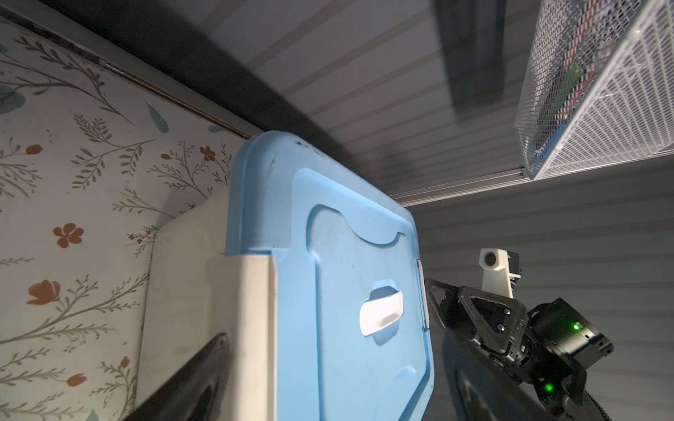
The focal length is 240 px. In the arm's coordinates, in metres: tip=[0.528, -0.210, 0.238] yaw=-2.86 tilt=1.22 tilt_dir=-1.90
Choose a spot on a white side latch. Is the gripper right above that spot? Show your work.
White side latch: pixel (241, 328)
Going straight down, the gripper lands at: (270, 343)
Error right in the image ≈ -0.015 m
Error up in the image ≈ 0.006 m
Image right, in the arm's axes = (cos(yaw), sin(yaw)) = (cos(-2.86), sin(-2.86)) = (-0.961, -0.278)
Image up, in the arm's axes = (-sin(yaw), cos(yaw)) = (0.278, -0.961)
Move = error right · image right + error up · image up = -0.015 · (-0.961, -0.278) + 0.006 · (0.278, -0.961) = (0.016, -0.002) m
Goal = tip + move = (0.528, -0.210) + (0.016, -0.002) = (0.544, -0.212) m
Length of the move = √(0.016² + (-0.002)²) = 0.016 m
Lined up (within 0.02 m)? 0.016 < 0.02, so yes
